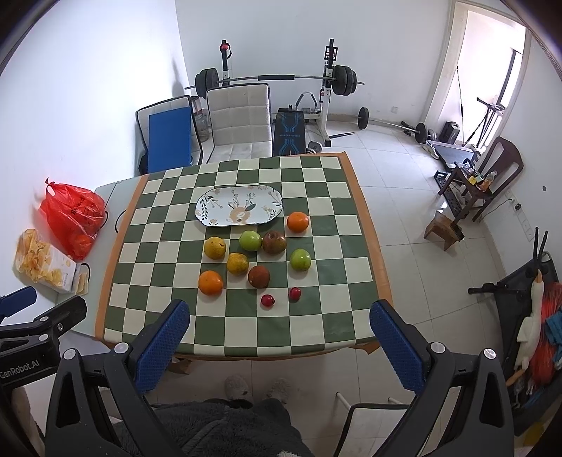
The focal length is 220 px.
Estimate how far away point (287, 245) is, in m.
0.60
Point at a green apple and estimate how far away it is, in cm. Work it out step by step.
Pixel: (250, 240)
Edge pixels: (239, 240), (261, 240)
Apparent size = 261 - 239 = 22 px
Actual size ~ 5.8 cm
Distance = focal length * actual size / apparent size = 220 * 5.8 / 22 = 58.0 cm
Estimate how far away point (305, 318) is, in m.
0.50
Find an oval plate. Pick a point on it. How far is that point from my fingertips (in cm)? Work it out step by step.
Where the fingertips would meet: at (280, 298), depth ~ 12.9 cm
Oval plate: at (237, 205), depth ~ 66.9 cm
Forward = object depth - fingertip depth = 66.9 - 12.9 = 54.0 cm
Right of the fingertips ~ -13.3 cm
Down from the fingertips ~ -14.1 cm
Straight-line distance = sqrt(forward**2 + right**2 + down**2) = sqrt(54.0**2 + (-13.3)**2 + (-14.1)**2) = 57.4 cm
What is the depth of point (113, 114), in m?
0.80
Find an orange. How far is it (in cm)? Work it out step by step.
Pixel: (211, 284)
Edge pixels: (210, 270), (210, 295)
Apparent size = 295 - 270 = 25 px
Actual size ~ 6.1 cm
Distance = focal length * actual size / apparent size = 220 * 6.1 / 25 = 53.7 cm
